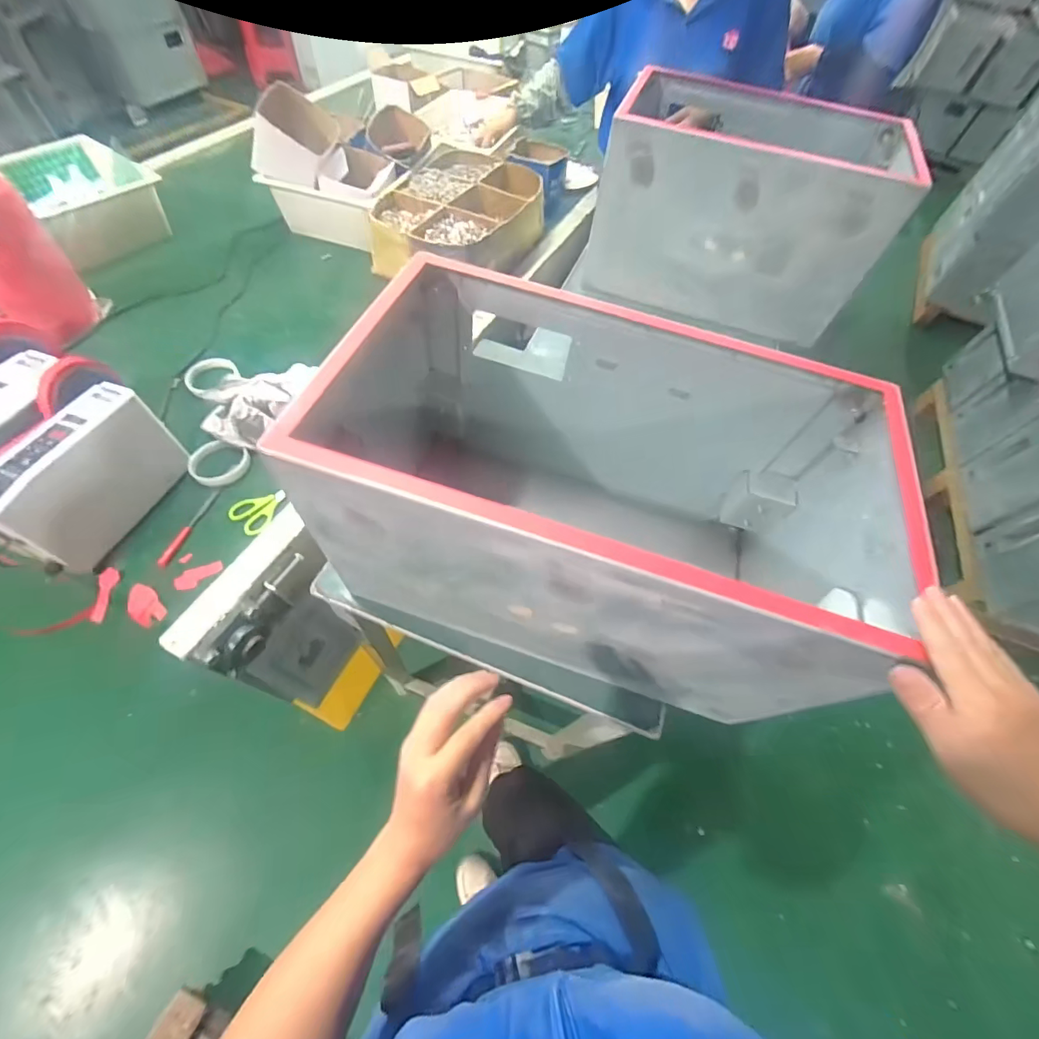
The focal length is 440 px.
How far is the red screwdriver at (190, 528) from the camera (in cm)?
64.0
